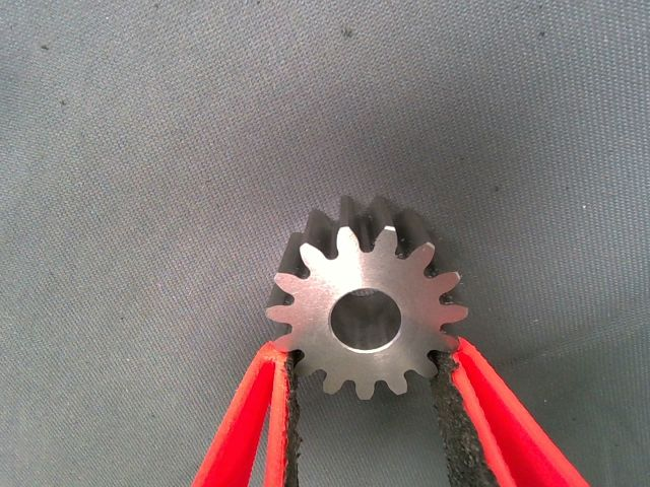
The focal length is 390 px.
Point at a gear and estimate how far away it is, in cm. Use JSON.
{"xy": [376, 325], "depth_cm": 8.7}
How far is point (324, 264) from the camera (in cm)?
7.5
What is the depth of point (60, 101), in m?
0.092
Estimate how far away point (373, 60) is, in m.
0.086
